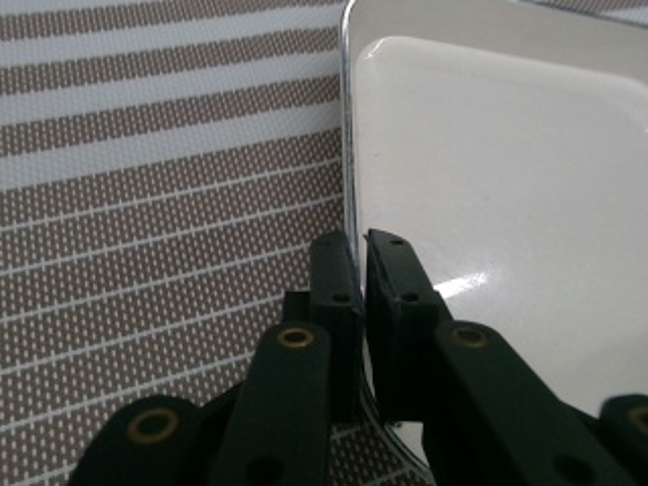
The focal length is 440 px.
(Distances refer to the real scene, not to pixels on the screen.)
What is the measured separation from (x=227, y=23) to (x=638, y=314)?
6.40 inches

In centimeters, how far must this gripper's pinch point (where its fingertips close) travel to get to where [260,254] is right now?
2.8

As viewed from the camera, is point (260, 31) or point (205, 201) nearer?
point (205, 201)

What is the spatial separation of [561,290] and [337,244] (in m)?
0.07

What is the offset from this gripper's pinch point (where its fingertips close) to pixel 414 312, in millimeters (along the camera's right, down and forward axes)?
(9, 4, -39)

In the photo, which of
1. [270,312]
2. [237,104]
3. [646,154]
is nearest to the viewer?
[270,312]

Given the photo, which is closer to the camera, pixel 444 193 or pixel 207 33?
pixel 444 193

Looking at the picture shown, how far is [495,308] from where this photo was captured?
0.11 m

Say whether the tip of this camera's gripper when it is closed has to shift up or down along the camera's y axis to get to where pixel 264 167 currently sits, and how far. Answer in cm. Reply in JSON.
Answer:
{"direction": "up", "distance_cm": 3.1}

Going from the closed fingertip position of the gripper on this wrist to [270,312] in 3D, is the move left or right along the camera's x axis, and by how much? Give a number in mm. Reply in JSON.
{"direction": "left", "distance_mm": 21}

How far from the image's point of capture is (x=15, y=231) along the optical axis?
11.6cm

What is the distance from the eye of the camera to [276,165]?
0.451ft

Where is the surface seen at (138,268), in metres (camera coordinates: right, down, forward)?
(-0.050, 0.007, 0.118)

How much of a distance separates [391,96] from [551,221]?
6.7 cm

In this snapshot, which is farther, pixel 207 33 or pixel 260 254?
pixel 207 33

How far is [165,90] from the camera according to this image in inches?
5.60

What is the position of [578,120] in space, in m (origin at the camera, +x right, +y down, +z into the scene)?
(0.096, -0.046, 0.168)

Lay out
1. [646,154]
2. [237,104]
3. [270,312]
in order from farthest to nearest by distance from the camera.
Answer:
[646,154], [237,104], [270,312]

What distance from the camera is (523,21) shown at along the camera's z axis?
0.17 meters

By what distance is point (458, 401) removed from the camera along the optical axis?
0.06 metres

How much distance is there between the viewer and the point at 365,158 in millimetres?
134

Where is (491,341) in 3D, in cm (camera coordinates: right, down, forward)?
(2.7, 1.6, 7.1)

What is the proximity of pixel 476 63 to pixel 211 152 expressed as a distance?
108 mm

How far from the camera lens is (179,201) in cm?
12.7

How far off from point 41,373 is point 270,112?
99mm

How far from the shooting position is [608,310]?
0.12 metres

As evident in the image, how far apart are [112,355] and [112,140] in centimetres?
6.5
